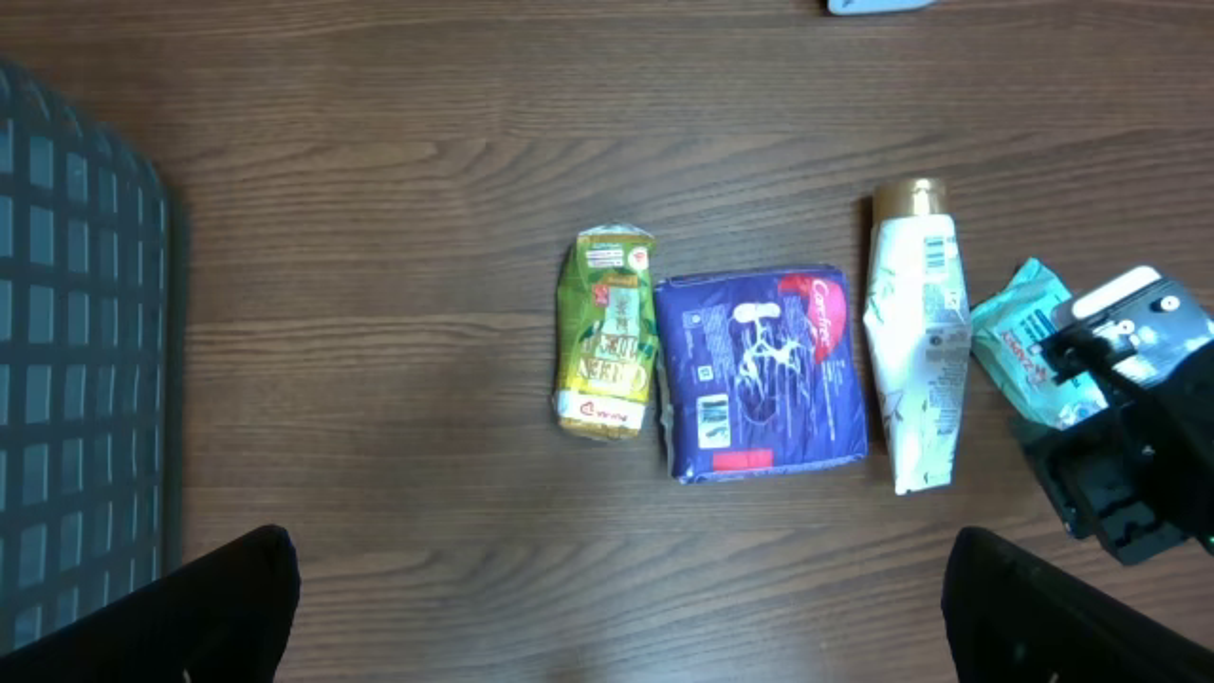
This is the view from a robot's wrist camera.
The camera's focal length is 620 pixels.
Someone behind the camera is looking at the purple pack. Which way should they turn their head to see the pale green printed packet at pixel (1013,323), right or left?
right
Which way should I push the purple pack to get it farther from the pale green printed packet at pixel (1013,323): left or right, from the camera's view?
left
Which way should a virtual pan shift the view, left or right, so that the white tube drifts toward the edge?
left
